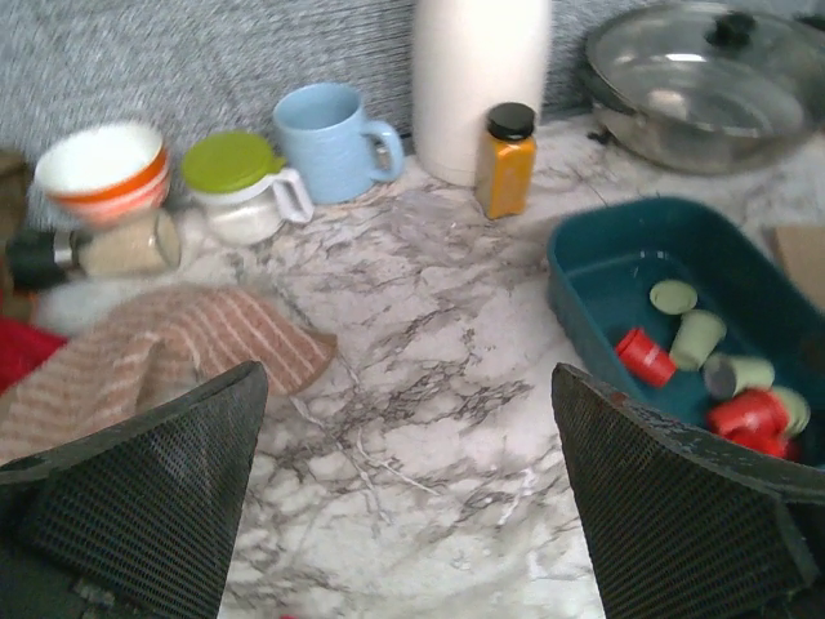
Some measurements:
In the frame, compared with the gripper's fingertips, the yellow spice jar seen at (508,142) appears higher.
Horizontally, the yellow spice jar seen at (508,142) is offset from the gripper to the right.
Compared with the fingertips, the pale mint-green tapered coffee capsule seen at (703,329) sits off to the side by 23.5 centimeters right.
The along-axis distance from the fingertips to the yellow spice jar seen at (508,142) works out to 31.9 centimeters.
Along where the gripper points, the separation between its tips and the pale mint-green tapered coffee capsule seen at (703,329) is 15.9 centimeters.
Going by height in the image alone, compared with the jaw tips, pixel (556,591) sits lower.
